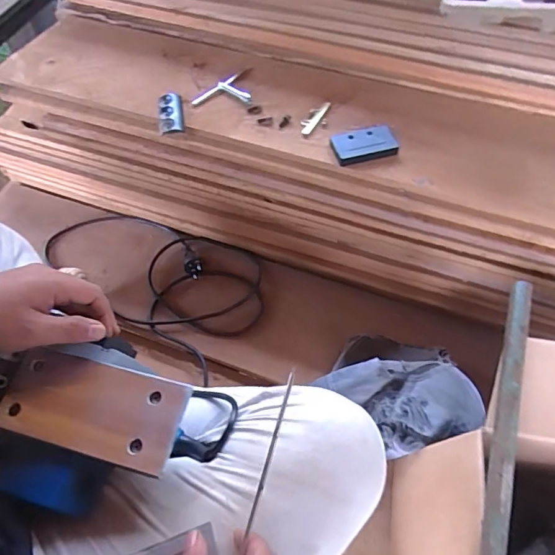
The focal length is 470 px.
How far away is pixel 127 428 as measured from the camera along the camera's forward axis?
0.383 m

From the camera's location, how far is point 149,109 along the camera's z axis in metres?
0.664

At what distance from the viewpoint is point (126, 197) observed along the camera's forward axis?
799 mm

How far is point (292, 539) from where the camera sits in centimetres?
36.1

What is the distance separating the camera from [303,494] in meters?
0.374

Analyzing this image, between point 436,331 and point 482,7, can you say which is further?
point 436,331

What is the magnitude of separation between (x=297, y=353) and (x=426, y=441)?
0.762 ft

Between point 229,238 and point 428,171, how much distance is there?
1.086 feet

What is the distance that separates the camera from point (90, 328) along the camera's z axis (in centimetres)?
40.5

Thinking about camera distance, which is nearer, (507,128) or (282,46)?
(507,128)

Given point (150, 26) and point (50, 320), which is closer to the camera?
point (50, 320)

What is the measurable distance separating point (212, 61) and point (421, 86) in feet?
1.095

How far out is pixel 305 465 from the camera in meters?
0.386

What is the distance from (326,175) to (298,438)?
34.4cm

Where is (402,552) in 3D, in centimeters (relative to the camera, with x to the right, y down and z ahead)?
(14.0, 30.9, 52.8)

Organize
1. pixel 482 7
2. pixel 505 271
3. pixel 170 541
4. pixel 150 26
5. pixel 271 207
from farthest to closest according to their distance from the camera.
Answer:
pixel 150 26, pixel 271 207, pixel 505 271, pixel 482 7, pixel 170 541

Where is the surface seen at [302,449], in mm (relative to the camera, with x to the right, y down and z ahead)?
(21, 144, 395)

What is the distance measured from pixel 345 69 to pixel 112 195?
43.5cm

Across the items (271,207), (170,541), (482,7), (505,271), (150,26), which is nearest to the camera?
(170,541)

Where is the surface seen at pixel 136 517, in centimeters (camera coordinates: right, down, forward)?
(-11.5, 19.6, 38.4)

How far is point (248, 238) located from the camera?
2.489 feet

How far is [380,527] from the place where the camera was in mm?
573

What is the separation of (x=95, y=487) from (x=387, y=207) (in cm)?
44.5
